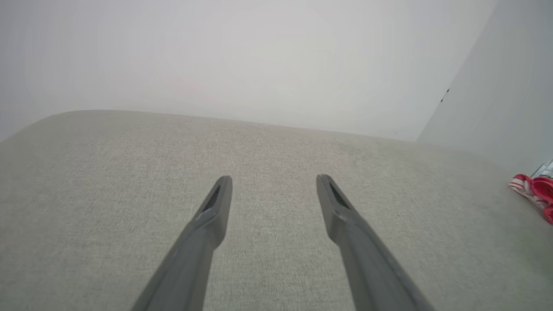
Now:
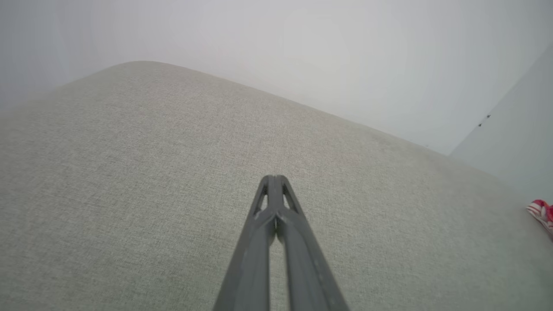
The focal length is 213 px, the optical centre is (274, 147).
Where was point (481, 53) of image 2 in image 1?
[431, 32]
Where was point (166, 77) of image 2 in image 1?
[82, 134]
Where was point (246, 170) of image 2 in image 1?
hidden
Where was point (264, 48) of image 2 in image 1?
[204, 68]
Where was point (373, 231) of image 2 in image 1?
hidden
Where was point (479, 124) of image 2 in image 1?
[441, 100]
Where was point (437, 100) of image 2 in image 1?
[397, 87]
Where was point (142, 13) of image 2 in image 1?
[50, 56]
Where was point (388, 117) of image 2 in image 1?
[352, 113]
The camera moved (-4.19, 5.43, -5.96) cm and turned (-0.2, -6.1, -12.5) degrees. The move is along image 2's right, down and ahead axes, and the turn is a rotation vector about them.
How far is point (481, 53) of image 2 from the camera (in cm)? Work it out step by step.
In image 1: (431, 32)
Lens distortion: too large to triangulate
Depth: about 58.4 cm
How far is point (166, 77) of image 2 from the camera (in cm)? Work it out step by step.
In image 1: (82, 134)
Lens distortion: too large to triangulate
Depth: about 41.4 cm
